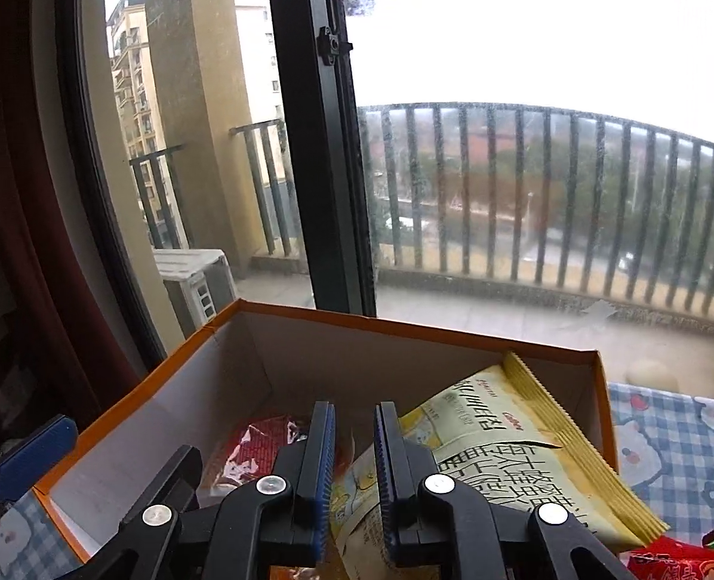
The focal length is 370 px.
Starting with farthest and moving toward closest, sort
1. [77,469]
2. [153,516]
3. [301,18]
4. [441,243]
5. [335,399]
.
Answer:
[441,243] > [301,18] > [335,399] > [77,469] > [153,516]

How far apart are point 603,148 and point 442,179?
9.18 inches

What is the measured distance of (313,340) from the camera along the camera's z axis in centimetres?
27.9

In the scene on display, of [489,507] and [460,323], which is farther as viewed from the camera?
[460,323]

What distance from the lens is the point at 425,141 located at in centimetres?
47.6

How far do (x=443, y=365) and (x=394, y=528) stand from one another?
181 mm

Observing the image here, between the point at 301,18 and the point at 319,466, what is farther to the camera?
the point at 301,18

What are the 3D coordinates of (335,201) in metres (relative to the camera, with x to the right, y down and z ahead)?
(-0.030, -0.123, 0.499)

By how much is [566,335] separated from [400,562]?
1.811 ft

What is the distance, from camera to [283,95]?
17.56 inches

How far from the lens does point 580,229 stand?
0.434 m

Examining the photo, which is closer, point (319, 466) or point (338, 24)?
point (319, 466)

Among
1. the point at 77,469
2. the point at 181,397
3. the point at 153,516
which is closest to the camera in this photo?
the point at 153,516

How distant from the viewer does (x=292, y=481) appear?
75 mm

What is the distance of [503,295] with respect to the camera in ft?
1.755

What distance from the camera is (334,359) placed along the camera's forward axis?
10.98 inches

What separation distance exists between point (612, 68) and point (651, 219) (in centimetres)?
20.6

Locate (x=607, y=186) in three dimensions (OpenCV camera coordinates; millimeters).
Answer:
(328, -144, 390)

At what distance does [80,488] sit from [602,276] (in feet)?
2.023

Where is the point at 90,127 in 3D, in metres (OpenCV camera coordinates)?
(-0.725, -0.467, 0.744)

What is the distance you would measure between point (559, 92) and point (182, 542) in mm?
522

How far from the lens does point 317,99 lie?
434 millimetres

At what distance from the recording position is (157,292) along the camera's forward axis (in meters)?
1.094
